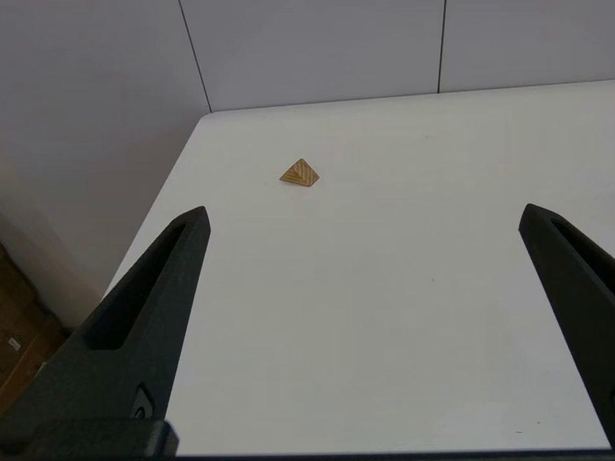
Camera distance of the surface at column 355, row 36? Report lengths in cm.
Close to 65.9 cm.
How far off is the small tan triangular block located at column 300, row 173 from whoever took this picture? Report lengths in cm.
The small tan triangular block located at column 300, row 173 sits about 53.1 cm away.
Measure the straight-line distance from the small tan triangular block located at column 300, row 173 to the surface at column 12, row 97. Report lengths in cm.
It comes to 57.1 cm.
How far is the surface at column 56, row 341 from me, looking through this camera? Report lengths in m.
Close to 1.270 m.
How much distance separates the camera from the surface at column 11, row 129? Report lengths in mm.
796 mm.
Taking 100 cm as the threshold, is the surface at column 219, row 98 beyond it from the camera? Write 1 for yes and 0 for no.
0
